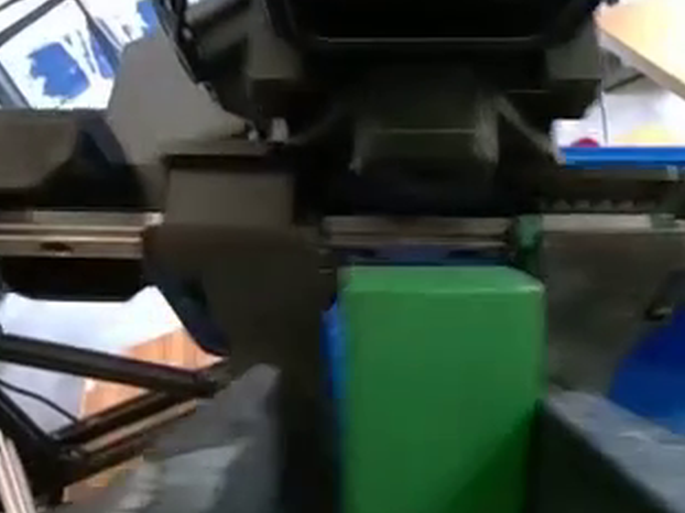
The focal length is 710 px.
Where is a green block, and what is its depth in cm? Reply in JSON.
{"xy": [443, 322], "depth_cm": 9.0}
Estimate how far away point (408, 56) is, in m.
0.127
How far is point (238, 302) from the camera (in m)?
0.125
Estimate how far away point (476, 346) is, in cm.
9.0
